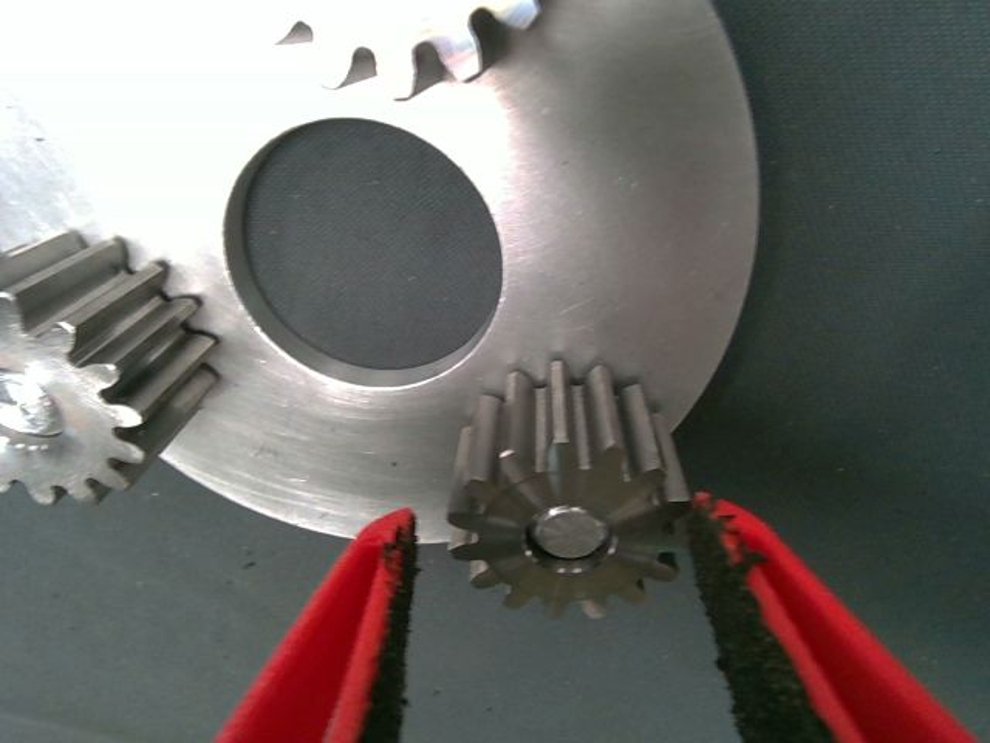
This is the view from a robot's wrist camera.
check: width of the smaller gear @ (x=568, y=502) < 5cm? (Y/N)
Y.
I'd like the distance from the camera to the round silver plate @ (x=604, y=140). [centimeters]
9.0cm.
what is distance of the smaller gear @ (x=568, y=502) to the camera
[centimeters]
9.5cm.
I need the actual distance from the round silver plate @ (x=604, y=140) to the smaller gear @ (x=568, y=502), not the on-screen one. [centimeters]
5.6cm.
